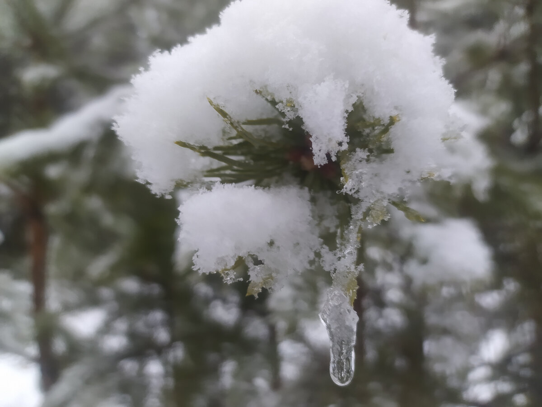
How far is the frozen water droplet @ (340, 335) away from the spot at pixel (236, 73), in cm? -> 7.5 centimeters.
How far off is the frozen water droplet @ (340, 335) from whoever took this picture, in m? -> 0.116 meters.
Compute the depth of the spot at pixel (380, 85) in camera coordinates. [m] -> 0.102 meters.
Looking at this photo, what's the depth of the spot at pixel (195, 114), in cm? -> 11.3 centimeters.
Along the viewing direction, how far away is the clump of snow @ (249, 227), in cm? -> 10.1 centimeters.
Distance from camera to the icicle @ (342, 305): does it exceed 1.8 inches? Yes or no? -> Yes.
